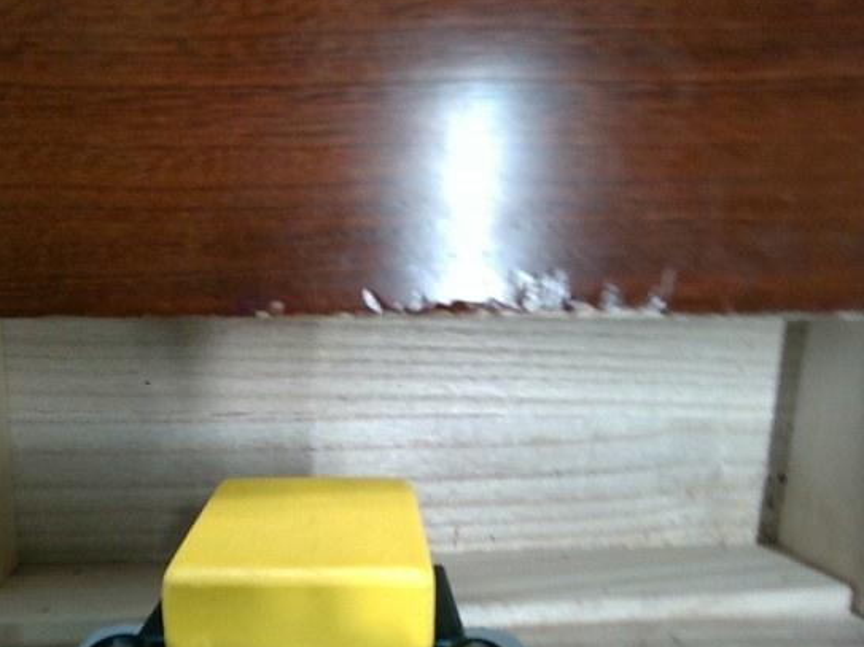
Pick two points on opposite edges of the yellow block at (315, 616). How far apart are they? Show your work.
Physical span ≈ 5.1 cm
Edges: (164, 616), (433, 616)
Span in the image = 433 - 164 = 269 px
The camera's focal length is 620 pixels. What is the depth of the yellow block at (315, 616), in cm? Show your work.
Distance from the camera = focal length * physical span / span in the image = 620 * 5.1 / 269 = 11.8 cm
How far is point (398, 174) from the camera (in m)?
0.138
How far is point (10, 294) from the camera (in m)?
0.134
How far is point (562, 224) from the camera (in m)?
0.143
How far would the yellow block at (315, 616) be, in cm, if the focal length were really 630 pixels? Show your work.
Distance from the camera = focal length * physical span / span in the image = 630 * 5.1 / 269 = 11.9 cm
